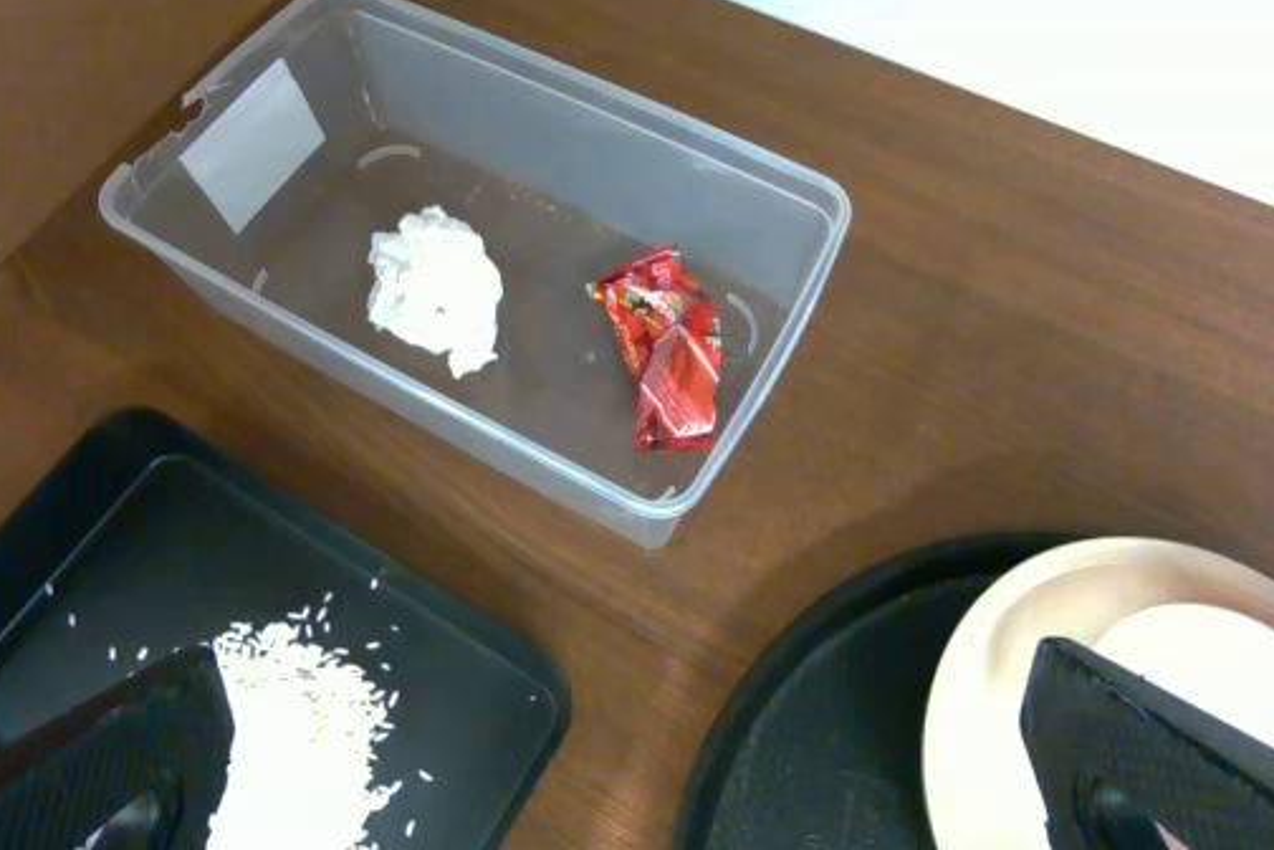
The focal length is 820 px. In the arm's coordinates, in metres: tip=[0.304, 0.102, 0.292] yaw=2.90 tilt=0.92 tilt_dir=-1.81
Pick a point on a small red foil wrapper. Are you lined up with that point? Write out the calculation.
Small red foil wrapper: pixel (658, 304)
Where the gripper would land if lowered vertically: (632, 776)
Offset right in the picture ≈ 0.012 m
Offset up in the picture ≈ 0.223 m
Picture right, in the arm's axes = (cos(yaw), sin(yaw)) = (cos(2.90), sin(2.90)) = (-0.971, 0.239)
Picture up, in the arm's axes = (-sin(yaw), cos(yaw)) = (-0.239, -0.971)
Move = offset right × picture right + offset up × picture up = 0.012 × (-0.971, 0.239) + 0.223 × (-0.239, -0.971) = (-0.065, -0.214) m
Target = tip + move = (0.304, 0.102) + (-0.065, -0.214) = (0.239, -0.112) m
Distance to move = √((-0.065)² + (-0.214)²) = 0.224 m
Lined up (within 0.02 m)? 0.224 ≥ 0.02, so no
